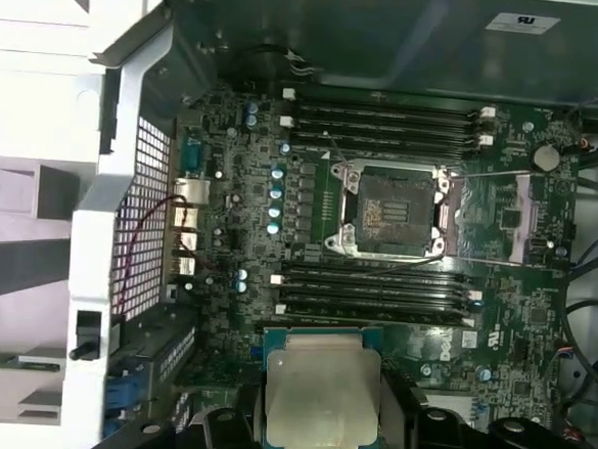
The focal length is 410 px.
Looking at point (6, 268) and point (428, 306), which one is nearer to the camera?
point (6, 268)

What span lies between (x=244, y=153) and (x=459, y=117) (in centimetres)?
16.7

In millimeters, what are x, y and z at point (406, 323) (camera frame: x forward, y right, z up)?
(299, 80, -74)

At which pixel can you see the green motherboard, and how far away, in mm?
[504,215], 315 mm

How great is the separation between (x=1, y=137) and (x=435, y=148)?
1.131ft

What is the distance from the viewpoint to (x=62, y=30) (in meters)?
0.324

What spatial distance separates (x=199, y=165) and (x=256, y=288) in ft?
0.339

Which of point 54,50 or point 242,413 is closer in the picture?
point 242,413

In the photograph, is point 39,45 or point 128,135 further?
point 39,45

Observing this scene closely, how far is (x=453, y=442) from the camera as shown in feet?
0.321

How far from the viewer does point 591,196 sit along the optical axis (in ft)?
1.085

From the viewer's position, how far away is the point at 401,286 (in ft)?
1.021

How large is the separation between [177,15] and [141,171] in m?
0.084

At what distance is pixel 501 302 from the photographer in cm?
31.5

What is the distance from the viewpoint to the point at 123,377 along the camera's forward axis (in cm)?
19.1

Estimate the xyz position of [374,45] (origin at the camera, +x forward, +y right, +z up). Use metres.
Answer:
(0.241, 0.045, 0.106)

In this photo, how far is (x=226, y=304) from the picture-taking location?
31.0 centimetres

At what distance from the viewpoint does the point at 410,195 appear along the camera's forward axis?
31.0 cm
